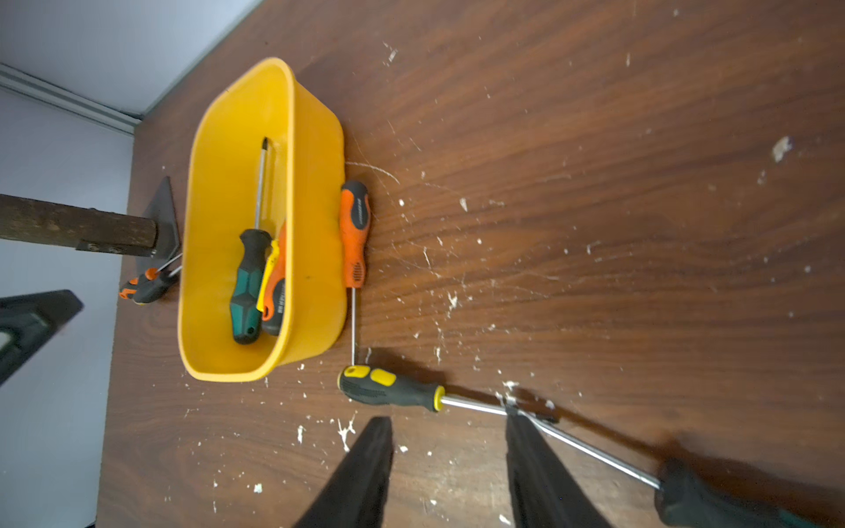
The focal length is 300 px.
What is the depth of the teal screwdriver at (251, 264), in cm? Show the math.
Physical size ≈ 21.1 cm
Edges: (241, 344), (267, 141)
Size in the image = √((267 − 241)² + (344 − 141)²) = 205 px
Distance from the camera = focal length × physical size ÷ size in the image = 300 × 21.1 ÷ 205 = 30.9 cm
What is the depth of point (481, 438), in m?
0.196
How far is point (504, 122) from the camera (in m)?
0.217
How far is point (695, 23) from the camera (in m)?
0.168
